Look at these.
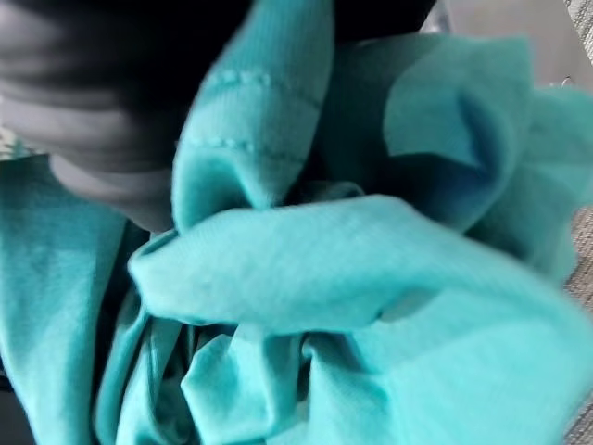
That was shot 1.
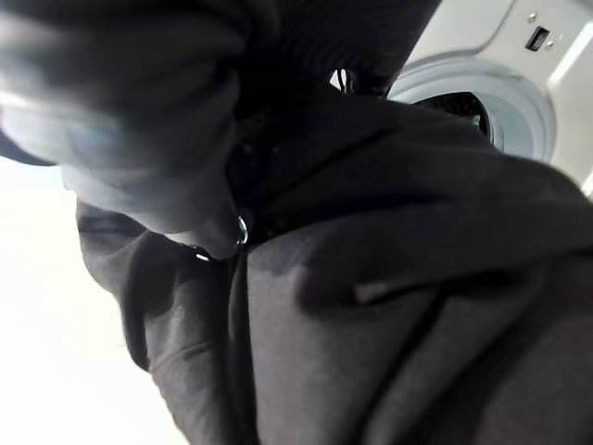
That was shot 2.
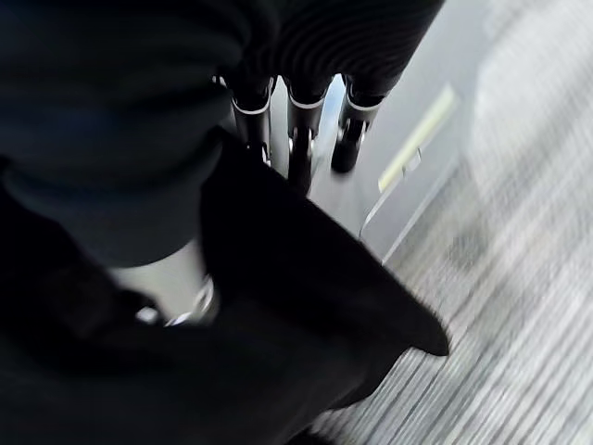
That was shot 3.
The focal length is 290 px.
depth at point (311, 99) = 11.0 cm
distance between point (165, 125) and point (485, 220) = 30.9 cm
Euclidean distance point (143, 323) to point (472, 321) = 26.3 cm
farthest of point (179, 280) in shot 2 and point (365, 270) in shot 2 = point (179, 280) in shot 2
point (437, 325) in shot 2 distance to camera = 6.5 cm
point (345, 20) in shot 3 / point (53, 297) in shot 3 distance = 12.1 cm
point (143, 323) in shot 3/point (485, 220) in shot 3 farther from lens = point (485, 220) in shot 3
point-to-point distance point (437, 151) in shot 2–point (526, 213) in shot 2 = 2.3 cm
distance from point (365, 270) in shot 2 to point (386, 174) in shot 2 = 2.5 cm
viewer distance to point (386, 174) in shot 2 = 7.4 cm
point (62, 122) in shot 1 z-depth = 6.6 cm
